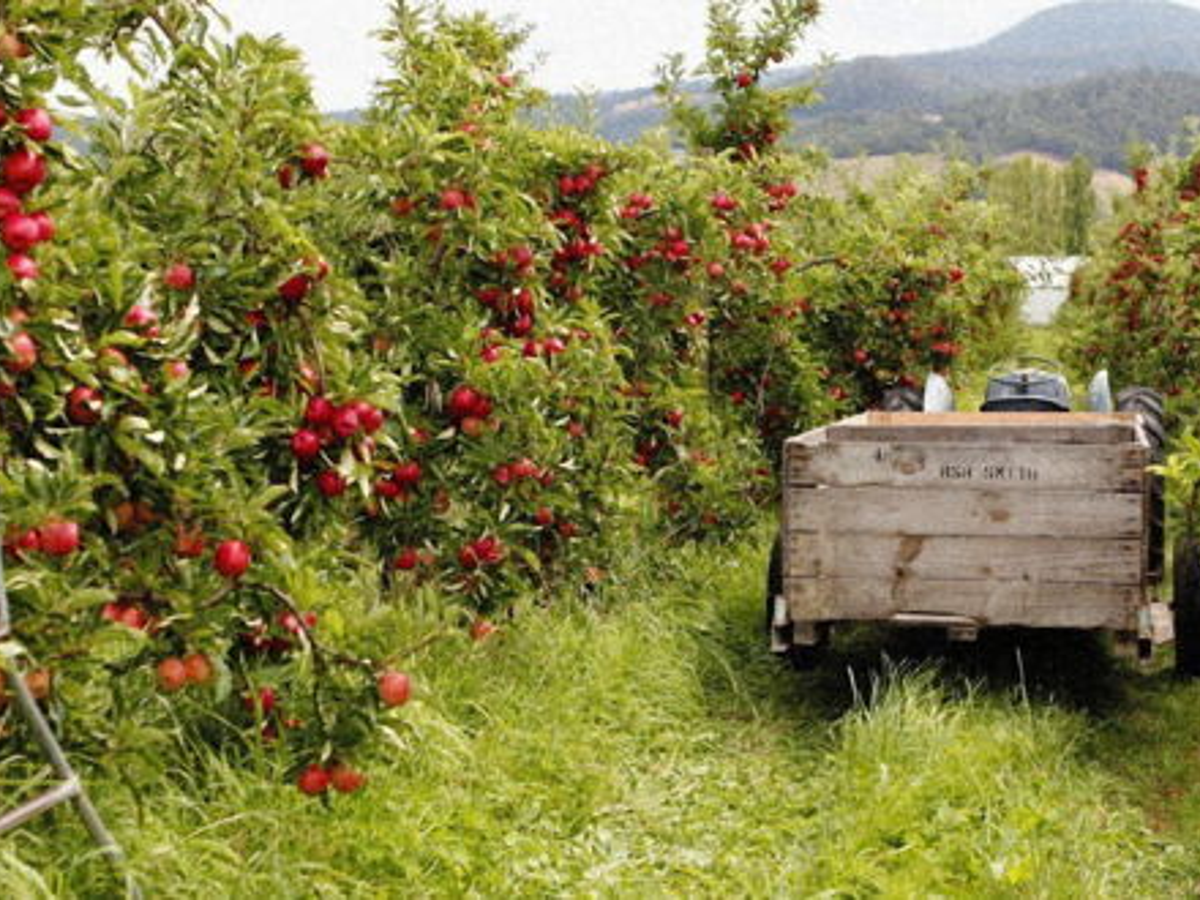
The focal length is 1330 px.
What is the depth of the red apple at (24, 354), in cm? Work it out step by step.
Endpoints: (22, 330), (22, 372)
Real size: about 8.0 cm
Size in pixels = 372 - 330 = 42 px
Distance = focal length * real size / size in pixels = 1330 * 8.0 / 42 = 253.3 cm
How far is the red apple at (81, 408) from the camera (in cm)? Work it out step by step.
Endpoints: (84, 385), (84, 425)
Real size: about 8.5 cm
Size in pixels = 425 - 385 = 40 px
Distance = focal length * real size / size in pixels = 1330 * 8.5 / 40 = 282.6 cm
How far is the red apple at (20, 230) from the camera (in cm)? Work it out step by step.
Endpoints: (0, 232), (40, 232)
Real size: about 7.7 cm
Size in pixels = 40 - 0 = 40 px
Distance = focal length * real size / size in pixels = 1330 * 7.7 / 40 = 256.0 cm
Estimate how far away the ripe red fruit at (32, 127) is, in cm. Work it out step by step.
Endpoints: (16, 121), (52, 121)
Real size: about 7.2 cm
Size in pixels = 52 - 16 = 36 px
Distance = focal length * real size / size in pixels = 1330 * 7.2 / 36 = 266.0 cm
